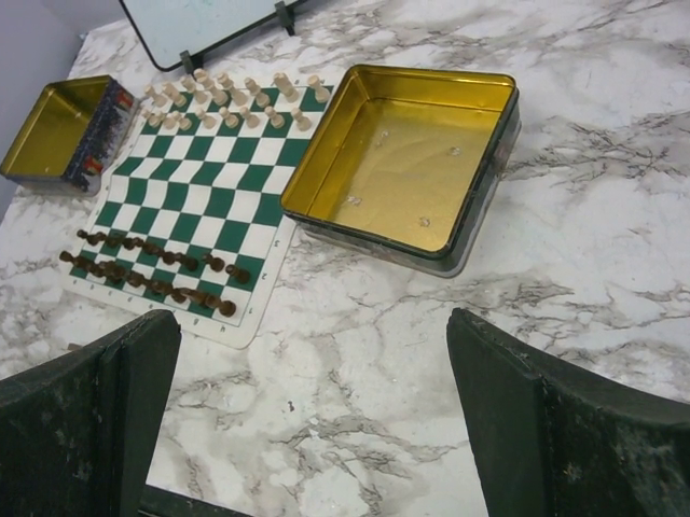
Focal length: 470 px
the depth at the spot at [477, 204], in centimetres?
38.1 cm.
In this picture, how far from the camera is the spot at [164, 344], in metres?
0.135 m.
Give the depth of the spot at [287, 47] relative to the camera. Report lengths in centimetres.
60.6 cm.
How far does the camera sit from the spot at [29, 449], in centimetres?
7.4 cm.
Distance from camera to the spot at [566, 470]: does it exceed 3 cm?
Yes.
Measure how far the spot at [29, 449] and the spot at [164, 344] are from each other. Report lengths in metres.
0.061 m.
